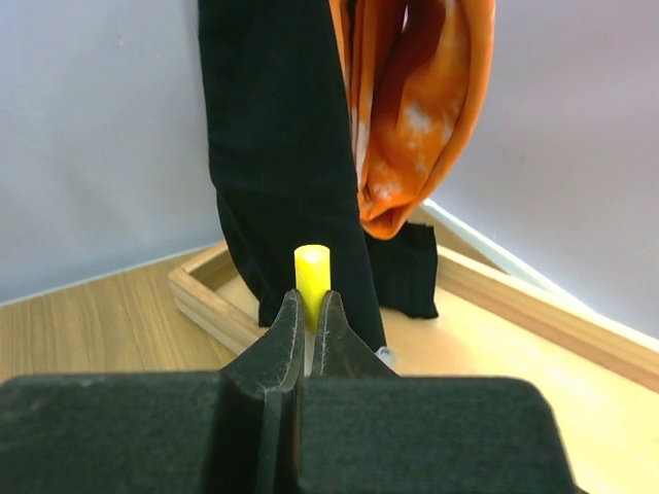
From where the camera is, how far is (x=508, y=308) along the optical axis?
1.467 feet

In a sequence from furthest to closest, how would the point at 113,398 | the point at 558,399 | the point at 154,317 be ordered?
the point at 154,317 > the point at 558,399 > the point at 113,398

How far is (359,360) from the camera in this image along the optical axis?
85 millimetres

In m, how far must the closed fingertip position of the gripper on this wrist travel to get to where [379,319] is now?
0.106

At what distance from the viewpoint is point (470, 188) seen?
608mm

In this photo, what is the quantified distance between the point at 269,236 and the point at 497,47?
1.529ft

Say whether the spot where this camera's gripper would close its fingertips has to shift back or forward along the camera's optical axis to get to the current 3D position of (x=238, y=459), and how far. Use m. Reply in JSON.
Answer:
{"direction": "back", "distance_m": 0.103}

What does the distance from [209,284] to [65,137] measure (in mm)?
221

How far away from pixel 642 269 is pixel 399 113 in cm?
33.1

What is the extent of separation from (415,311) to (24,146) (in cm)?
45.2

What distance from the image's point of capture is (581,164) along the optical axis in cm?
45.3

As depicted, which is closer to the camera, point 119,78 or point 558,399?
point 558,399

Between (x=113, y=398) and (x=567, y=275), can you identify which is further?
(x=567, y=275)

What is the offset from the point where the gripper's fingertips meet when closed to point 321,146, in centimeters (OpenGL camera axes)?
(0.2, 6.3, -2.3)

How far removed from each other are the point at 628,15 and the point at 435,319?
1.144 feet

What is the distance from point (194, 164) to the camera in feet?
1.720

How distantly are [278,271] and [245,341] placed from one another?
0.202 metres

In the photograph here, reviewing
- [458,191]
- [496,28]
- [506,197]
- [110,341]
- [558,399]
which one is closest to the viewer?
[558,399]

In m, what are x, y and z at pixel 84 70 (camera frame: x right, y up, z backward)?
(-0.253, 0.183, -0.408)

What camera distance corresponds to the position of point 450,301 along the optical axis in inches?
18.71

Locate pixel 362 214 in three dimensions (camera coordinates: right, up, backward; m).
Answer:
(0.026, 0.029, -0.342)

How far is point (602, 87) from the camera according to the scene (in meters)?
0.412

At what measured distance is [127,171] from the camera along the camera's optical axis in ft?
1.595

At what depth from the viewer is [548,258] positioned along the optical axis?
1.717 ft

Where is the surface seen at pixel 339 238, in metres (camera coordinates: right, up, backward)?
(0.003, 0.005, -0.199)

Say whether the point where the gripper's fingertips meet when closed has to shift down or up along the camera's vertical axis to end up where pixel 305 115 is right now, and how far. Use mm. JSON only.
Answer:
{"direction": "up", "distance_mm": 73}

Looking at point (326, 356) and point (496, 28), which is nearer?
point (326, 356)
